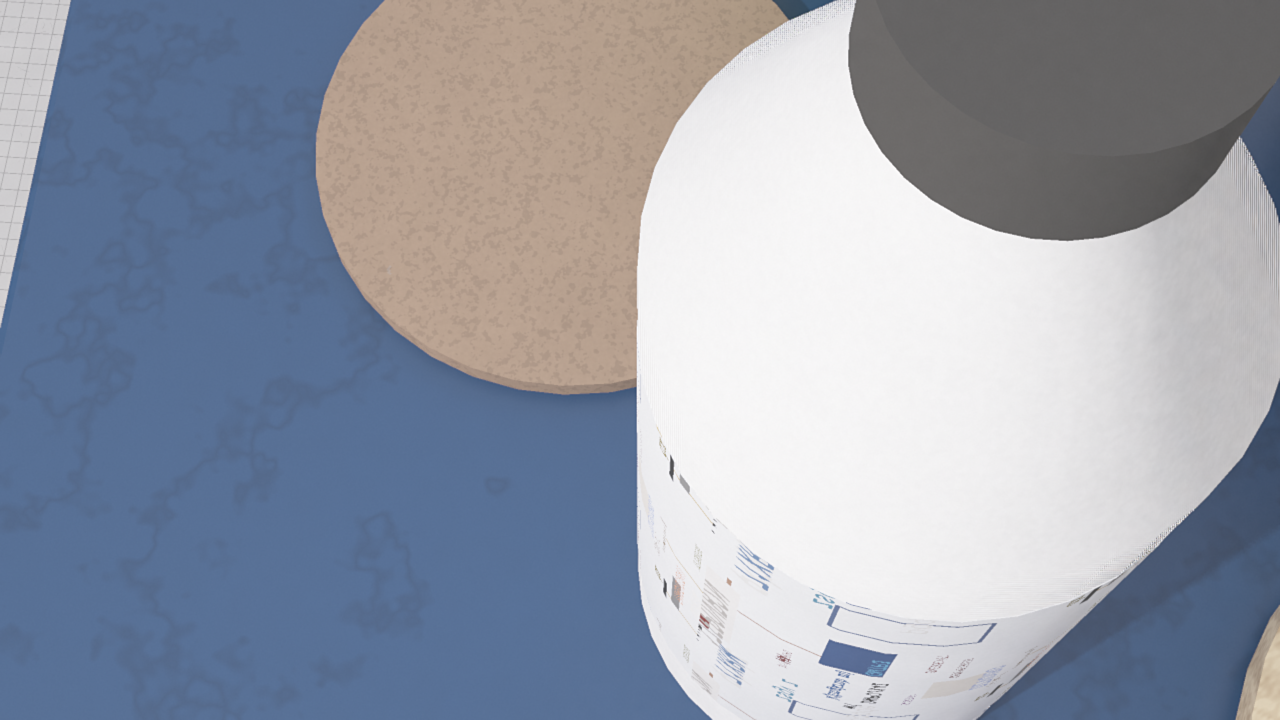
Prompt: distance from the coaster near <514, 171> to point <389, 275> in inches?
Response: 1.1

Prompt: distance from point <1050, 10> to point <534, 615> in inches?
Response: 6.6

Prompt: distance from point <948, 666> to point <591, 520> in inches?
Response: 3.7

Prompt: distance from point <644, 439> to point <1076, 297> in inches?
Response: 2.7

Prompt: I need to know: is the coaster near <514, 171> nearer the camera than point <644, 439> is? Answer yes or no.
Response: No

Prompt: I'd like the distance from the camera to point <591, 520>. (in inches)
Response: 10.8

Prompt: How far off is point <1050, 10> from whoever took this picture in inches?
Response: 4.7

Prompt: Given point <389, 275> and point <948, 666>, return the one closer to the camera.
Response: point <948, 666>

